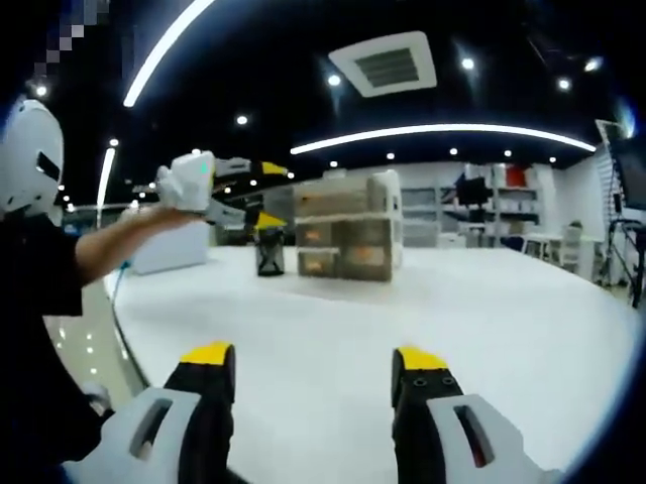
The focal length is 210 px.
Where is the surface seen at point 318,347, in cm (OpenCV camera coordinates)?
(0.1, 10.4, 21.0)

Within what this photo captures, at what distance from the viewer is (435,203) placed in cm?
442.9

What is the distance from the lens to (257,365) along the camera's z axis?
17.6cm

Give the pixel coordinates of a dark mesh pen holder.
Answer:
[270,252]

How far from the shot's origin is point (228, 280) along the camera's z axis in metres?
0.533

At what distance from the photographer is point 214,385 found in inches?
2.59

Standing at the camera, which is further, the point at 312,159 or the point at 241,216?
the point at 312,159

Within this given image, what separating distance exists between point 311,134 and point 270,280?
3.946m

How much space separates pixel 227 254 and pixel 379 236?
1.041 meters

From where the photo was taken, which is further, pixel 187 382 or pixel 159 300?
pixel 159 300

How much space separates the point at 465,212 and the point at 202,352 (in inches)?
206.45

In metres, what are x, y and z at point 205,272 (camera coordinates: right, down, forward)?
(-0.383, 0.081, 0.661)

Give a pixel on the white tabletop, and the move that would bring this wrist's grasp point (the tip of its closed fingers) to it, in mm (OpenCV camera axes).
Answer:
(333,333), offset (8, 45, 112)

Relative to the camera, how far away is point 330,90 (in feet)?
7.756

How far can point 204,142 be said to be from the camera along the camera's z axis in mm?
3468

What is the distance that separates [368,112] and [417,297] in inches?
141.20

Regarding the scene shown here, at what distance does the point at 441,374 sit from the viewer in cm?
6.9

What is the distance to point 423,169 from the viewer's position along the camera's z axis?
4601 millimetres
